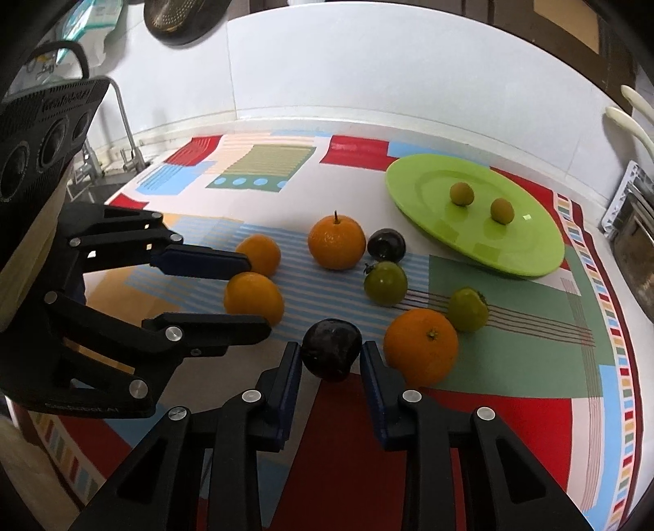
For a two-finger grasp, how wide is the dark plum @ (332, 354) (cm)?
2.5cm
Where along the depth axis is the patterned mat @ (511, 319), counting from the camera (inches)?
6.0in
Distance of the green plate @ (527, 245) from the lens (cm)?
19.4cm
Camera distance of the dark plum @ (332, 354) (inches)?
4.1in
